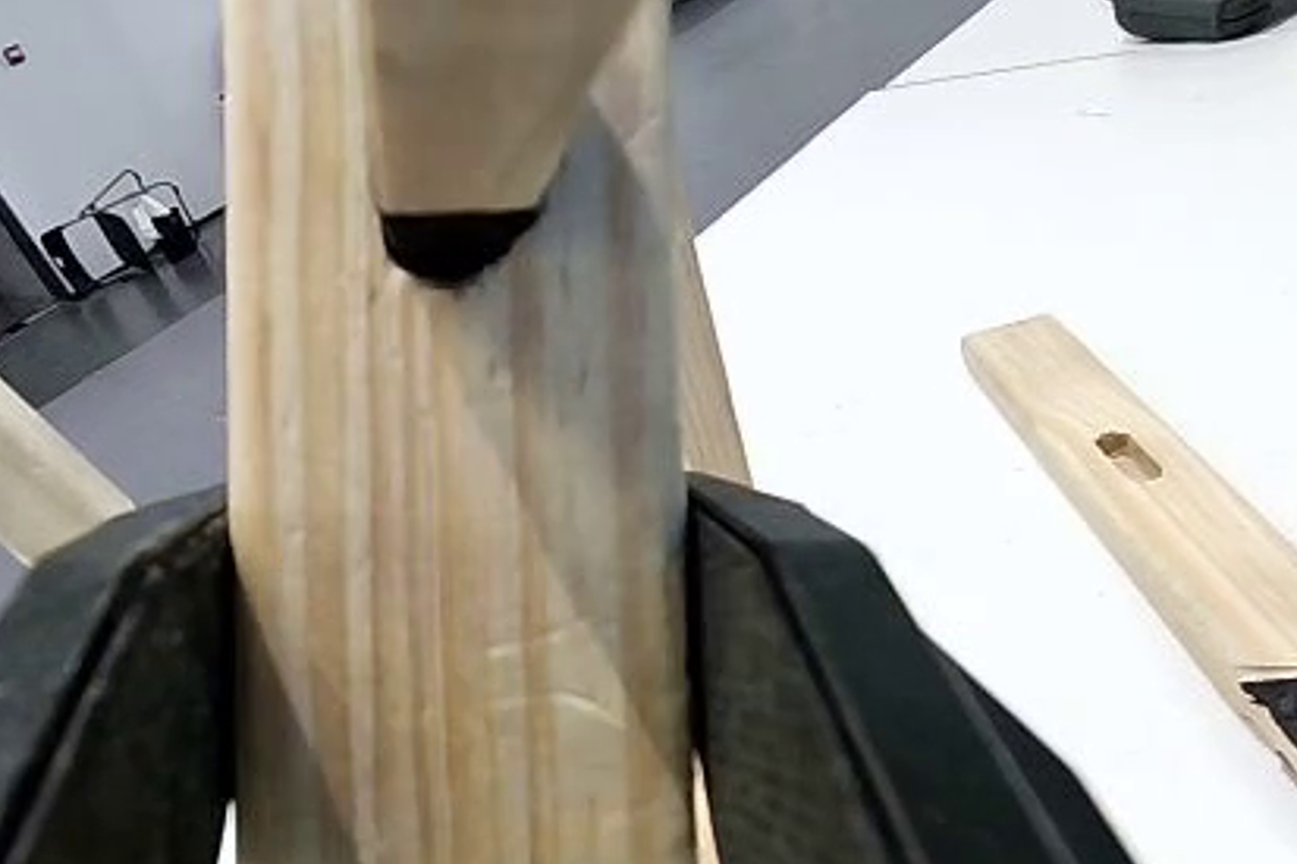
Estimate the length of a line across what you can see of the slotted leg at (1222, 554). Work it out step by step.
Actual size ≈ 4.7 cm
Endpoints: (1156, 613), (1264, 518)
Apparent size = sqrt((1264 - 1156)^2 + (613 - 518)^2) = 144 px
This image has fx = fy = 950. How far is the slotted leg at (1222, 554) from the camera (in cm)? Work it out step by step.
Distance = focal length * actual size / apparent size = 950 * 4.7 / 144 = 31.0 cm
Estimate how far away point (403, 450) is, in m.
0.083
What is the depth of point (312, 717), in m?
0.083
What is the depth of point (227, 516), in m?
0.086
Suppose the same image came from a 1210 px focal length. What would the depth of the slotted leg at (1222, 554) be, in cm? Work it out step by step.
Distance = focal length * actual size / apparent size = 1210 * 4.7 / 144 = 39.5 cm
